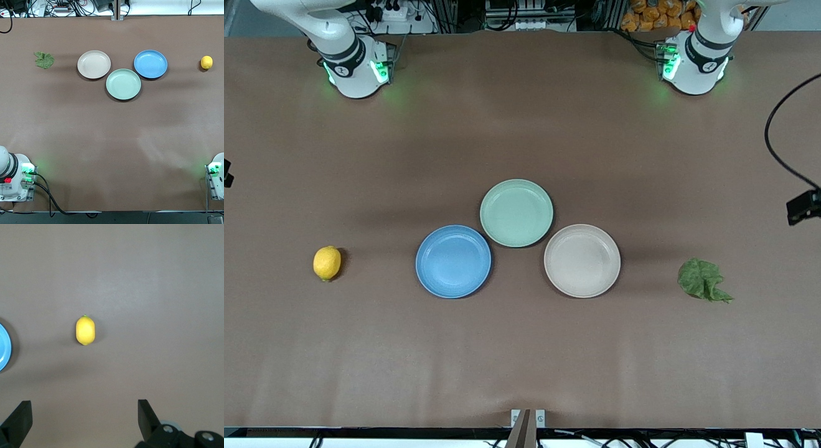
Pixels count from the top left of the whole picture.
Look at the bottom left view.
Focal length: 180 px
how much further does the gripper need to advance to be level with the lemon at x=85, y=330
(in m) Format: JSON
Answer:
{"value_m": 0.376}
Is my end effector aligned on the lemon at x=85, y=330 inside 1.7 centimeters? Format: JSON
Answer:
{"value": false}
